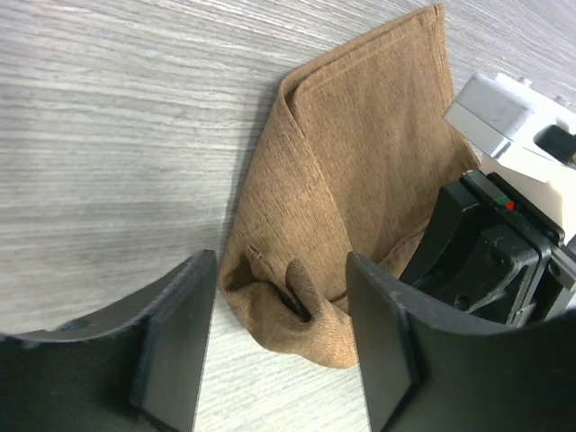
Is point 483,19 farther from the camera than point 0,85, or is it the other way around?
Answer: Point 483,19.
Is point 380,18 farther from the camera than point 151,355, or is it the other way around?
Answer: Point 380,18.
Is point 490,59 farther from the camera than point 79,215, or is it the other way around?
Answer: Point 490,59.
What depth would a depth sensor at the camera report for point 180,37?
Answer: 16.3 cm.
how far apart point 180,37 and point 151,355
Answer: 14.5 cm.
